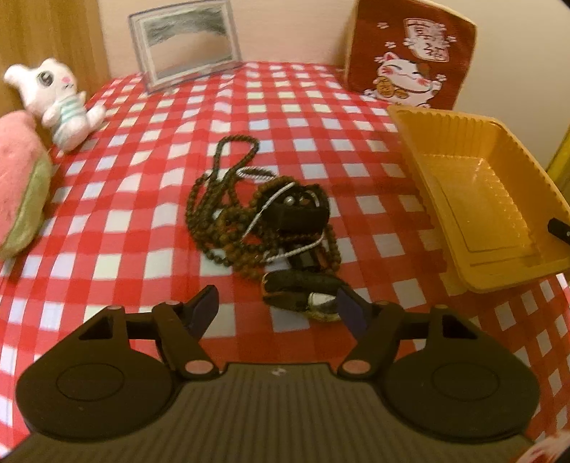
distance from the spot at pixel <252, 209> to the spot at pixel <191, 112>? Measure in centimetres.

25.7 cm.

Guess how far the spot at pixel <425, 280> is from the lens. Measure in centimetres.

22.1 cm.

At what distance from the camera does the spot at pixel <99, 321> appear? Measure in centimetres.

7.4 cm.

